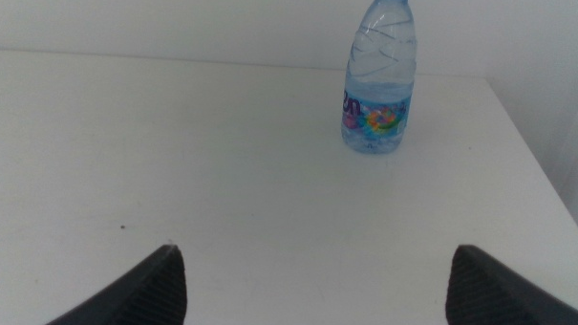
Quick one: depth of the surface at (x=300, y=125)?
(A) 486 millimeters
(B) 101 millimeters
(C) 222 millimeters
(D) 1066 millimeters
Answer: A
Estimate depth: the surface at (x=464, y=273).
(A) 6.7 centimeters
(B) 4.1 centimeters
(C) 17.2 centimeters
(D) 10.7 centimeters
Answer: D
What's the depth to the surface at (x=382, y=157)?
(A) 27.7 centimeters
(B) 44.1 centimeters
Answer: B
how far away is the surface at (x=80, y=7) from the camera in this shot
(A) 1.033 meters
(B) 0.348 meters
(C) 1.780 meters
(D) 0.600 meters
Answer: D
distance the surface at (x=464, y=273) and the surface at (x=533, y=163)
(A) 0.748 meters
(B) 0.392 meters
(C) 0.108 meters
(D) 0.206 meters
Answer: B
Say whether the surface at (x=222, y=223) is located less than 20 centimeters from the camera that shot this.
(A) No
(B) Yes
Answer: A
